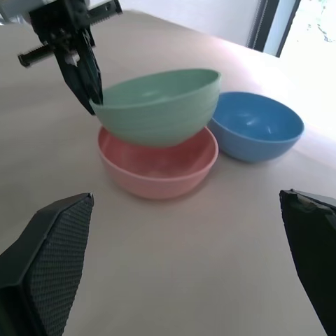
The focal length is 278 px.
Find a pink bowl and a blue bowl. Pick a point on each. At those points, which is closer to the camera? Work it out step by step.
Pink bowl: at (154, 168), depth ≈ 32.4 cm
Blue bowl: at (257, 126), depth ≈ 39.9 cm
Depths: 32.4 < 39.9
Closer to the camera: pink bowl
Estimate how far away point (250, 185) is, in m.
0.33
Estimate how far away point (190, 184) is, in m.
0.28
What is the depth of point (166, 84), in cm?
33.4
